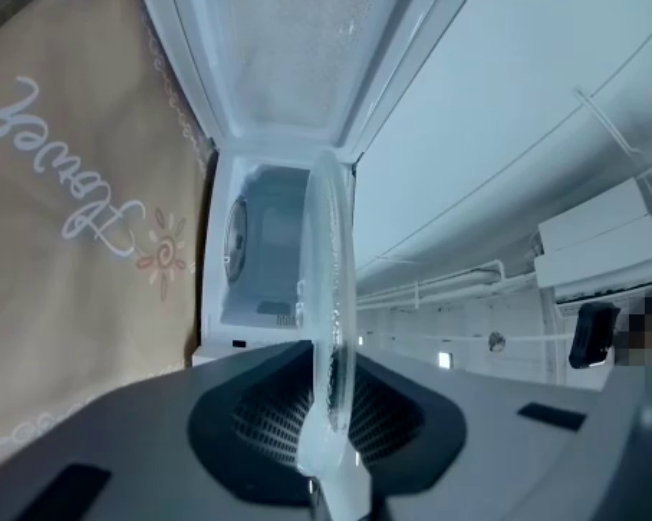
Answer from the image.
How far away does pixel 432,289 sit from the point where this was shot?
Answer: about 2675 millimetres
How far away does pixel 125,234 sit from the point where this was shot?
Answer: about 153 millimetres
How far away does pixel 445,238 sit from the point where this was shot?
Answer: about 2107 millimetres
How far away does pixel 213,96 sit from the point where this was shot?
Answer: about 191 millimetres
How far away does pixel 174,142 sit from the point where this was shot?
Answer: about 204 millimetres
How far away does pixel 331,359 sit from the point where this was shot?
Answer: about 97 millimetres
